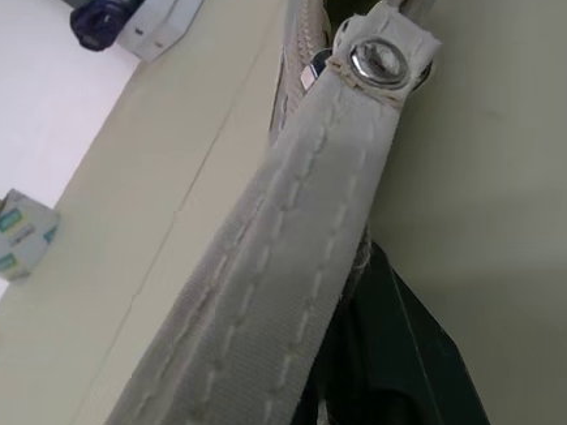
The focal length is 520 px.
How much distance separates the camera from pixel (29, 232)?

Roughly 524 millimeters from the viewpoint.

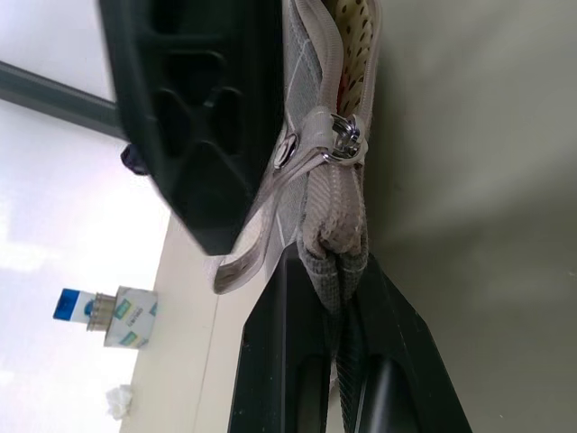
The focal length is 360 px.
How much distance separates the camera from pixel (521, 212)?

Roughly 83 millimeters from the viewpoint.

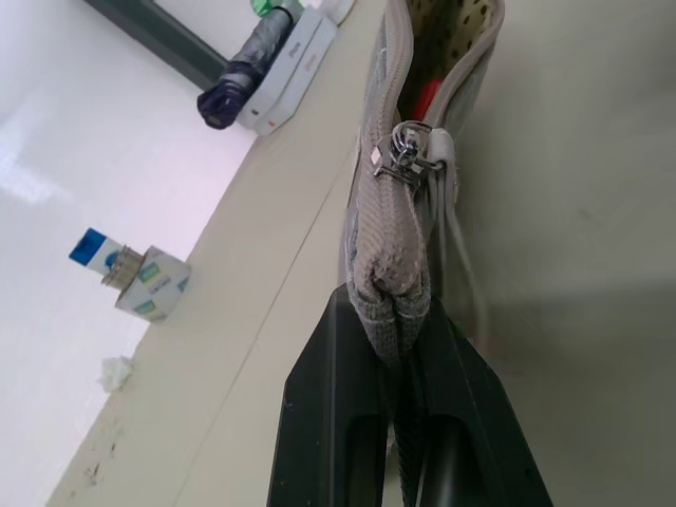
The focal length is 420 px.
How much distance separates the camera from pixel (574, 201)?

Roughly 122 millimeters from the viewpoint.

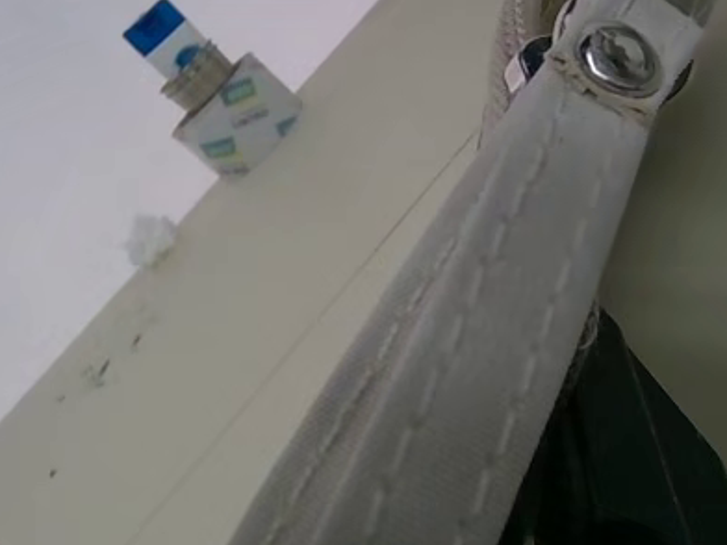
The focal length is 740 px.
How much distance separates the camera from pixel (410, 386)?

Roughly 61 millimeters from the viewpoint.

